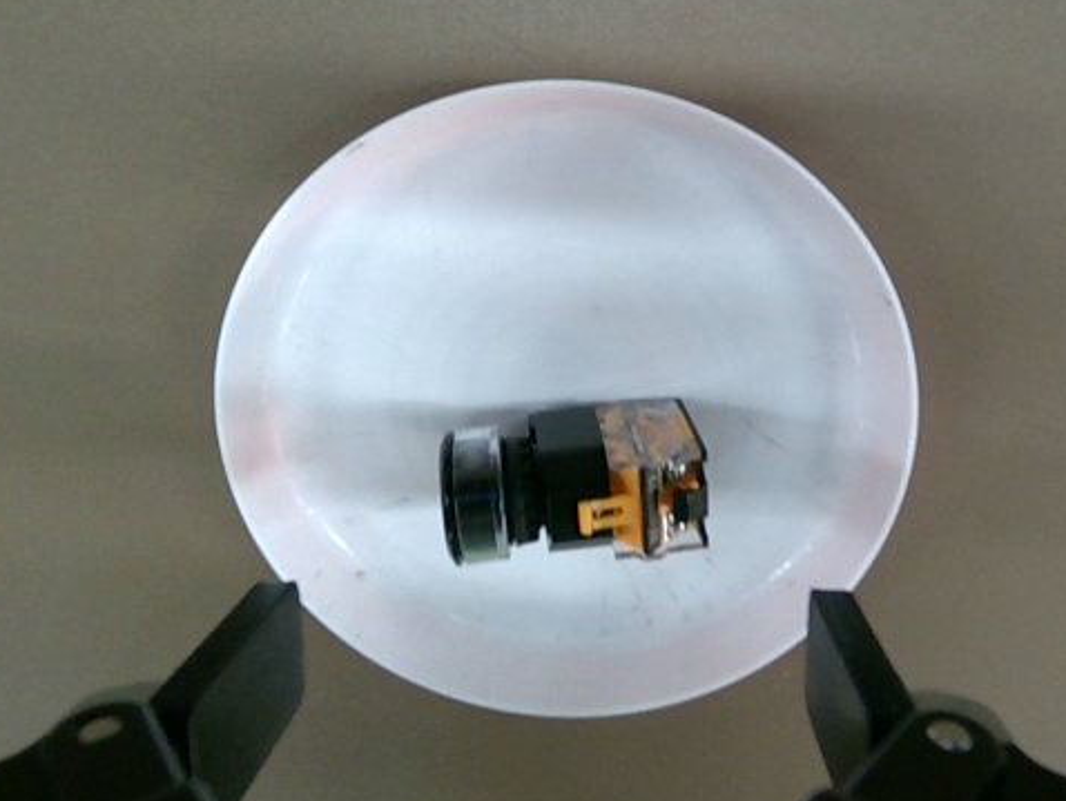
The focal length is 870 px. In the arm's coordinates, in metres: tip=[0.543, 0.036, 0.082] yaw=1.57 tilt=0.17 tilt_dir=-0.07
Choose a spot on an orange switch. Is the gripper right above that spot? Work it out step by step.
Orange switch: at (569, 489)
Spot straight below the gripper: (575, 479)
Gap right in the image ≈ -0.002 m
Gap up in the image ≈ -0.002 m
Image right, in the arm's axes = (cos(yaw), sin(yaw)) = (cos(1.57), sin(1.57)) = (0.001, 1.000)
Image up, in the arm's axes = (-sin(yaw), cos(yaw)) = (-1.000, 0.001)
Move = gap right * image right + gap up * image up = -0.002 * (0.001, 1.000) + (-0.002) * (-1.000, 0.001) = (0.002, -0.002) m
Goal = tip + move = (0.543, 0.036) + (0.002, -0.002) = (0.545, 0.034) m
Distance to move = sqrt(0.002^2 + (-0.002)^2) = 0.003 m
Lined up (within 0.02 m)? 0.003 < 0.02, so yes
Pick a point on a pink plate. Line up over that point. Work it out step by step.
Pink plate: at (569, 204)
Spot straight below the gripper: (575, 479)
Gap right in the image ≈ -0.001 m
Gap up in the image ≈ 0.063 m
Image right, in the arm's axes = (cos(yaw), sin(yaw)) = (cos(1.57), sin(1.57)) = (0.001, 1.000)
Image up, in the arm's axes = (-sin(yaw), cos(yaw)) = (-1.000, 0.001)
Move = gap right * image right + gap up * image up = -0.001 * (0.001, 1.000) + 0.063 * (-1.000, 0.001) = (-0.063, -0.001) m
Goal = tip + move = (0.543, 0.036) + (-0.063, -0.001) = (0.480, 0.035) m
Distance to move = sqrt((-0.063)^2 + (-0.001)^2) = 0.063 m
Lined up before the move (within 0.02 m)? 0.063 >= 0.02, so no
